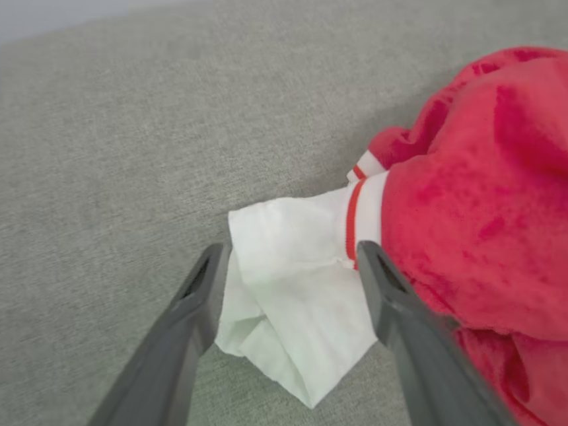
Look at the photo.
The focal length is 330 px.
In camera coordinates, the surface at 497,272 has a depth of 11.2 centimetres.
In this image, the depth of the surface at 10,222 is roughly 17.5 centimetres.
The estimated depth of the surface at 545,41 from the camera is 25.0 centimetres.
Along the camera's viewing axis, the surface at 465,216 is 11.5 centimetres out.
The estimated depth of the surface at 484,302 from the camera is 11.3 centimetres.
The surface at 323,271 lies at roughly 15.1 centimetres from the camera.
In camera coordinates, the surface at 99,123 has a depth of 20.0 centimetres.
